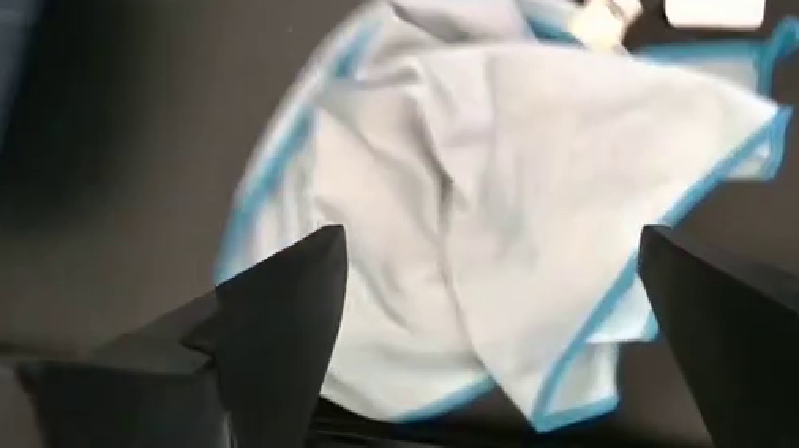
Suppose the white paper-like tag located at [607, 14] gets bumped leftward in the photo. Does that move it toward the centre?
A: yes
B: no
A
Would tapping the white paper-like tag located at [607, 14] from the left move it closer to the middle of the image?
A: no
B: yes
A
